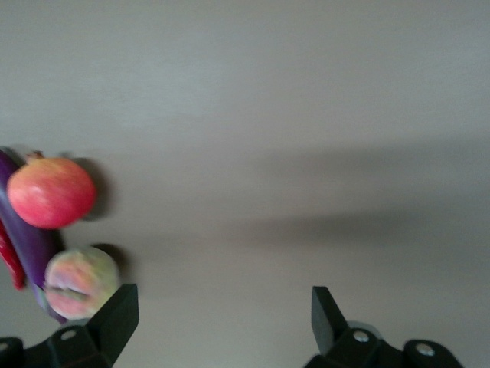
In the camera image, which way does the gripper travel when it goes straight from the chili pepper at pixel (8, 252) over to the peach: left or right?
right
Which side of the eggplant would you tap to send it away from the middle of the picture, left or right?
right
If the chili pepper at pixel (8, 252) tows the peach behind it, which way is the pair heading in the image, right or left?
left
